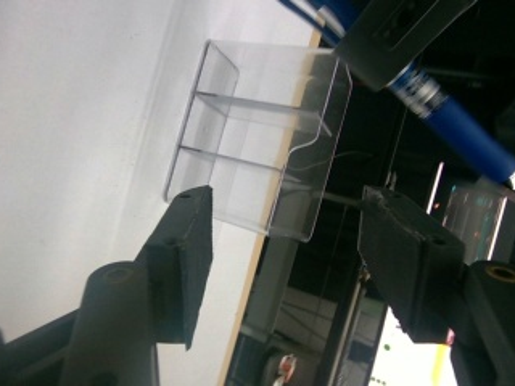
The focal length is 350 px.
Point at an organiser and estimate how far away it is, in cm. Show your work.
Position in the image: (271, 90)
Edges: (235, 224), (283, 47)
Span in pixels = sqrt((283 - 235)^2 + (224 - 47)^2) = 183 px
Actual span ≈ 12.2 cm
Distance = focal length * actual span / span in pixels = 350 * 12.2 / 183 = 23.3 cm
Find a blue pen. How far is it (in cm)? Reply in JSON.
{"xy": [412, 86], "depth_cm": 12.8}
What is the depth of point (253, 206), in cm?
22.8
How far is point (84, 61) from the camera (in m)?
0.173
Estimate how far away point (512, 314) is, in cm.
5.5
